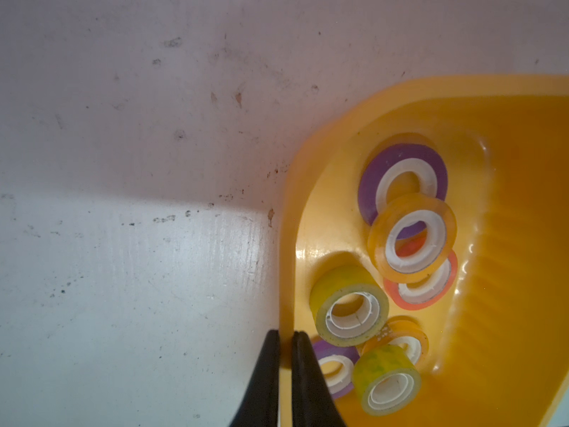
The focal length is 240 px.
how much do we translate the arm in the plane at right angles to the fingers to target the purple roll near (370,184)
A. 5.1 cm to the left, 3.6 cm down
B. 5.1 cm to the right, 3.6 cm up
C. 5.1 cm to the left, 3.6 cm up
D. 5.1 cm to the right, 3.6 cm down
B. 5.1 cm to the right, 3.6 cm up
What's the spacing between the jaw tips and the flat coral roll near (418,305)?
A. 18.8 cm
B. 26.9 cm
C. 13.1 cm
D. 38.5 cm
C. 13.1 cm
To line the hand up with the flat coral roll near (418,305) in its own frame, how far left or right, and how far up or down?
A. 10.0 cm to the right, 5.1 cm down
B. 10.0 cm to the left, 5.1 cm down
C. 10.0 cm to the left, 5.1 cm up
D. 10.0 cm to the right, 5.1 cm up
A. 10.0 cm to the right, 5.1 cm down
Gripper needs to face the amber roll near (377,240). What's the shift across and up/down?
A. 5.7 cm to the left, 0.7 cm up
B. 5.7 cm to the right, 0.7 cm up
B. 5.7 cm to the right, 0.7 cm up
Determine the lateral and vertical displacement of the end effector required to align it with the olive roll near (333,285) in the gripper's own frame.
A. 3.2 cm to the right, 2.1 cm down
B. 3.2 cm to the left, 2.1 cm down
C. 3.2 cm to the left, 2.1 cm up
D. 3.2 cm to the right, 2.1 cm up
A. 3.2 cm to the right, 2.1 cm down
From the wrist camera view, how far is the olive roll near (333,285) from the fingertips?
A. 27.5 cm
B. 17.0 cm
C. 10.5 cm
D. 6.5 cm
D. 6.5 cm
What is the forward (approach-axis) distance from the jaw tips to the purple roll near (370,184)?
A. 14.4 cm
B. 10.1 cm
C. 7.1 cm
C. 7.1 cm
